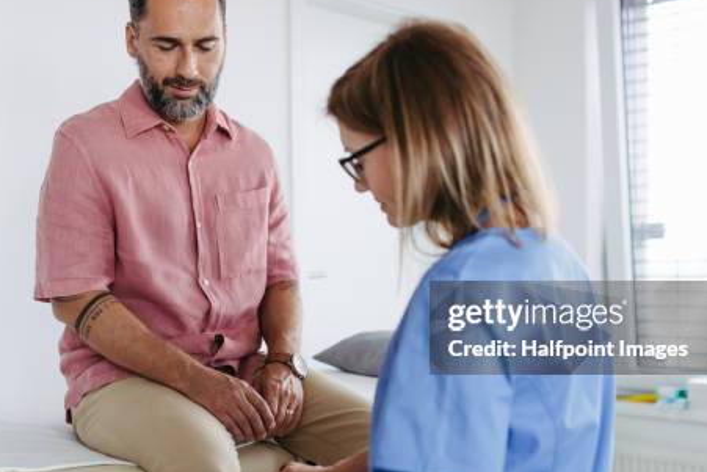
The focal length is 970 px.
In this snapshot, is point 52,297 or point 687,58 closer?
point 52,297

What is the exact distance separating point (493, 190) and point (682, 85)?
2760 mm

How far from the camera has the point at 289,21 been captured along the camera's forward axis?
2.98 metres

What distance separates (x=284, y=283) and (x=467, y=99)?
45.2 inches

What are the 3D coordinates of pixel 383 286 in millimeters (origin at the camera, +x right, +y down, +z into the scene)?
(106, 179, 3469)

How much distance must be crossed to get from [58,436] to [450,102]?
117 centimetres

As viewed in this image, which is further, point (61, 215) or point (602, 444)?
point (61, 215)

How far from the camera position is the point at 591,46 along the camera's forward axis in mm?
3782

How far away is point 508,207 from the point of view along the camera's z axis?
40.7 inches

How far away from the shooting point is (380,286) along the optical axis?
11.3 feet

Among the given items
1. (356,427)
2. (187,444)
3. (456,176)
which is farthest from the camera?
(356,427)

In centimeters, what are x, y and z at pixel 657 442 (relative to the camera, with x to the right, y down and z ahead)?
(106, 72, 341)

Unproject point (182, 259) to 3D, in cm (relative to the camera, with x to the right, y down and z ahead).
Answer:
(-34, 5, 195)

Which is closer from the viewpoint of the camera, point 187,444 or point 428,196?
point 428,196

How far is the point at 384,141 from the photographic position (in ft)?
3.50

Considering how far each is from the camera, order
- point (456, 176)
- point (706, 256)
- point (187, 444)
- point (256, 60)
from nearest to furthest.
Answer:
point (456, 176) < point (187, 444) < point (256, 60) < point (706, 256)

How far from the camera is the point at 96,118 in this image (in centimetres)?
193

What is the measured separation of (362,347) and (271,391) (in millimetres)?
902

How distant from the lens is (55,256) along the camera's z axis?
5.98ft

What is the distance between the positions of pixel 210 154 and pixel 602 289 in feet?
6.96

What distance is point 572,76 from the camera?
3795mm

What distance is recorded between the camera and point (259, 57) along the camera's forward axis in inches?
114

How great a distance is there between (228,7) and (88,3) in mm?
475
